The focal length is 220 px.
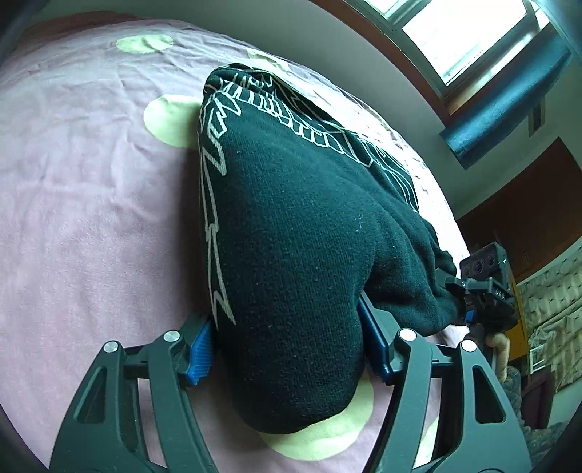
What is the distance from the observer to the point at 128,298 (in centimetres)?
9.3

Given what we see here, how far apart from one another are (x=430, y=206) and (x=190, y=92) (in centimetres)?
62.0

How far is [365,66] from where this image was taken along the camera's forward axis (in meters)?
0.579

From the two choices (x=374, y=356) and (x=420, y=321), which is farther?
(x=420, y=321)

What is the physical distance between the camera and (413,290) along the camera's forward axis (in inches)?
5.01

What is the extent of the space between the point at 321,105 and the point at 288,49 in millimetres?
347

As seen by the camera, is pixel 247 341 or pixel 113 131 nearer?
pixel 247 341

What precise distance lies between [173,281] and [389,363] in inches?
4.42

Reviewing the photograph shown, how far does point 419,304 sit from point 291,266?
0.369 feet

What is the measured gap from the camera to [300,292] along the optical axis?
0.074m

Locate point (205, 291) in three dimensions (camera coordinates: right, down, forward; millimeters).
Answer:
(-50, 33, 122)

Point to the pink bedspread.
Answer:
(73, 182)

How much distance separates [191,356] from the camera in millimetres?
66

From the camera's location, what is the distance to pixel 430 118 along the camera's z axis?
816 millimetres

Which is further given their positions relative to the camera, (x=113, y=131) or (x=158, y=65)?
(x=158, y=65)

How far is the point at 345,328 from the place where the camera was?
73 mm

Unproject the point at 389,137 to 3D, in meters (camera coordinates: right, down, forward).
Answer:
(0.299, -0.294, 0.589)

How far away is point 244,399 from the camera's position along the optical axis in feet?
0.222
